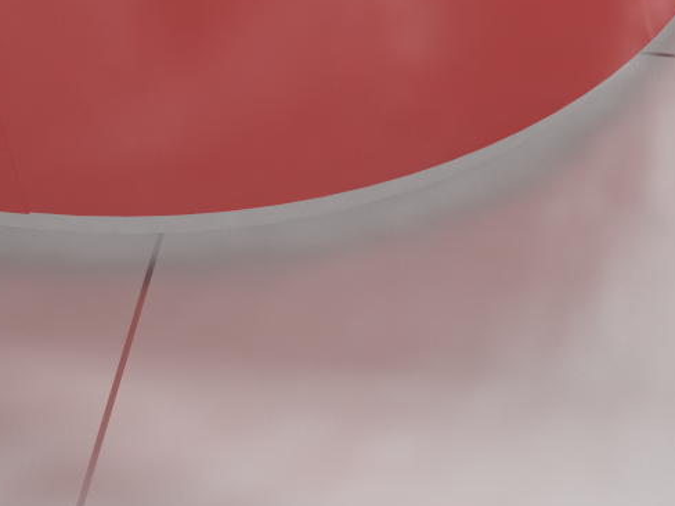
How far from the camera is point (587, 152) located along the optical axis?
85.7 inches

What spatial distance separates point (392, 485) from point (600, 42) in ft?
2.70

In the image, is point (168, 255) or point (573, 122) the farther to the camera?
point (573, 122)

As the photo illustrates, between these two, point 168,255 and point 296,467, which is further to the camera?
point 168,255

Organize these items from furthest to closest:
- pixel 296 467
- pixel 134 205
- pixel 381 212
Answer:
pixel 381 212, pixel 134 205, pixel 296 467

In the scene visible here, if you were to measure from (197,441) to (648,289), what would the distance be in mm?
756

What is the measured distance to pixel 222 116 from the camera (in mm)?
1807

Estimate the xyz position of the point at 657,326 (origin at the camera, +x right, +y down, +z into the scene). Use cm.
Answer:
(51, 12, 195)

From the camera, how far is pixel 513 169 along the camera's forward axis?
2.15 meters

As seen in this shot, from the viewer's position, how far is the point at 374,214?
82.4 inches

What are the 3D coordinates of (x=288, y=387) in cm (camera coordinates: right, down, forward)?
(-7, 20, 189)

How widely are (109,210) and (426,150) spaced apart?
0.51 meters

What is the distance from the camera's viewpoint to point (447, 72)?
186cm

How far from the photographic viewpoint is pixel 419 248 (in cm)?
205

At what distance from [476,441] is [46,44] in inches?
32.7

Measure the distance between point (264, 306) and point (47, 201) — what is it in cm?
37

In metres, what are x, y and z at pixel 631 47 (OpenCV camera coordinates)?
(0.53, -0.37, 2.15)

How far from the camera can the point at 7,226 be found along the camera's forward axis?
6.86 ft

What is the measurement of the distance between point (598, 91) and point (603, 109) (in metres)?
0.05

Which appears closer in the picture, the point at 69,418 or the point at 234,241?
the point at 69,418

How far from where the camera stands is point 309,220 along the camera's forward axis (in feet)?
6.85

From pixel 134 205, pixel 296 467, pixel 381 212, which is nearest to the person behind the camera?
pixel 296 467

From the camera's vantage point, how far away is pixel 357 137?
1.91 metres
